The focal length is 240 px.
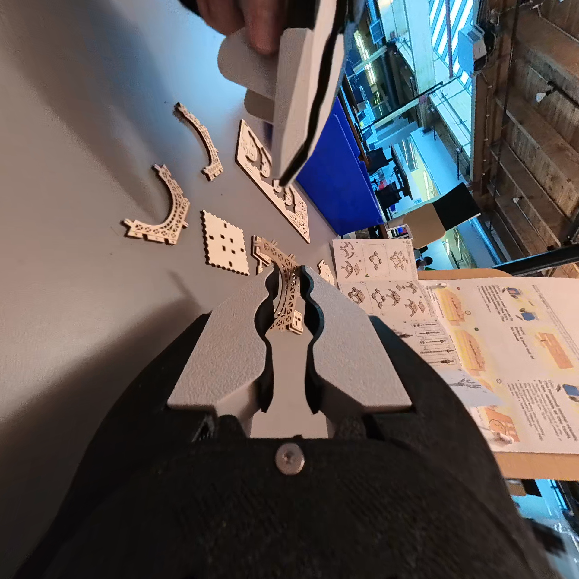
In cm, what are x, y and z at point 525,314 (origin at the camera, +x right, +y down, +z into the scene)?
(42.1, 4.6, 43.4)

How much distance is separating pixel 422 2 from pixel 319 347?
745.1cm

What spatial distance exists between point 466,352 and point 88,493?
496 mm

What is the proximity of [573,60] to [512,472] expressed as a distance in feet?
17.359

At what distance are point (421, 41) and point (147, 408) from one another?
298.78 inches

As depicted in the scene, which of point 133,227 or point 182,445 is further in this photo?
point 133,227

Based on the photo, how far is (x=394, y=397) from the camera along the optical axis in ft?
0.215

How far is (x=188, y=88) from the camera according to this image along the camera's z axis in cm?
23.2

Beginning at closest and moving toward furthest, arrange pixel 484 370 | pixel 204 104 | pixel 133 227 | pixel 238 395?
1. pixel 238 395
2. pixel 133 227
3. pixel 204 104
4. pixel 484 370

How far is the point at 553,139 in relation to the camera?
3972 millimetres

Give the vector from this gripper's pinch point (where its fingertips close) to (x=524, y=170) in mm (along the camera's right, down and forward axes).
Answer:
(4789, -2419, 4803)

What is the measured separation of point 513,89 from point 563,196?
218.7 cm

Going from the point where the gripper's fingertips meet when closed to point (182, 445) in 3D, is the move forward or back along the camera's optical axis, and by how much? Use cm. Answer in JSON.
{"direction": "back", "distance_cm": 9.8}

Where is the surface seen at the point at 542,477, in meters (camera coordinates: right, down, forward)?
(0.326, 0.241, 0.312)

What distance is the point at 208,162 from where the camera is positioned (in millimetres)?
223

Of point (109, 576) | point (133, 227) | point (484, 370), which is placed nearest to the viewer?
point (109, 576)

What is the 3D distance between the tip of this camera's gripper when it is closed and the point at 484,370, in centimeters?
41.6

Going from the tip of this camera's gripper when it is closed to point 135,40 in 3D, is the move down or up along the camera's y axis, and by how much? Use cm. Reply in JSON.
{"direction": "up", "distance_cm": 17.9}

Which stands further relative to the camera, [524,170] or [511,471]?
[524,170]

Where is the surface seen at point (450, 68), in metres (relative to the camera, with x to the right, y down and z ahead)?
(3.135, -4.282, 4.715)

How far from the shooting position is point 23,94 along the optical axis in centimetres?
11.4

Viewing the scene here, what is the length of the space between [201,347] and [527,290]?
0.612 m

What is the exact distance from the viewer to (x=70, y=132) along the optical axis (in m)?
0.127

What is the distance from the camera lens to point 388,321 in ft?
1.371

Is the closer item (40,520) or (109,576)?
(109,576)

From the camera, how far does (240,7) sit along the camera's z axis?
0.152 meters

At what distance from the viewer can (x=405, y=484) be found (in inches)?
1.82
